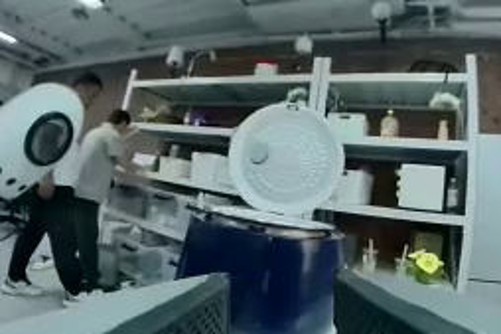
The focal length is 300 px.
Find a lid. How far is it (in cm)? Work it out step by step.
Location: (283, 157)
Edges: (229, 160), (342, 160)
Apparent size = 342 - 229 = 113 px
Physical size ≈ 25.9 cm
Distance = focal length · physical size / apparent size = 300 · 25.9 / 113 = 68.8 cm
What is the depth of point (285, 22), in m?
2.634
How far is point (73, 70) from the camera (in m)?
4.427
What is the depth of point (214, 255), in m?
0.399
